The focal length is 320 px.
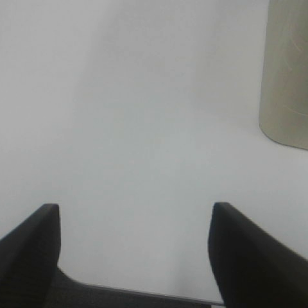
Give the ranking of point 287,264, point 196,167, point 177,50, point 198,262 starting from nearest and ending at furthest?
point 287,264, point 198,262, point 196,167, point 177,50

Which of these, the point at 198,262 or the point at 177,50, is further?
the point at 177,50

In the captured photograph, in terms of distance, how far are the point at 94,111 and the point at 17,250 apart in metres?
0.336

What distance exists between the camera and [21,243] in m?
0.085

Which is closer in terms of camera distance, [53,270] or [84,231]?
[53,270]

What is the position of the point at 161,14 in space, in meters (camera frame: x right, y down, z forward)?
(0.012, -0.227, 0.517)

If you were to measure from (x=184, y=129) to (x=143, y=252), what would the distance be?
0.158 meters

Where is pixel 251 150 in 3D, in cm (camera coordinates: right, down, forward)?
(11.6, -0.4, 39.1)

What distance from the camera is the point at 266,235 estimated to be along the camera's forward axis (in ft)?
0.318

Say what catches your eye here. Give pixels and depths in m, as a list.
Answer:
- bare white table [121, 115]: 0.406 m

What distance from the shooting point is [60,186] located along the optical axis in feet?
1.149

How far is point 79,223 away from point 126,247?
0.055 metres

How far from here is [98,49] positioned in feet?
1.529

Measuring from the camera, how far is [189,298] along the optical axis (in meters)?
0.304

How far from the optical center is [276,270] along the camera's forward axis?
78 mm

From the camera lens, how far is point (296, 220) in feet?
1.147

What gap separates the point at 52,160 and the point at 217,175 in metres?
0.190

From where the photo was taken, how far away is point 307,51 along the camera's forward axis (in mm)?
282
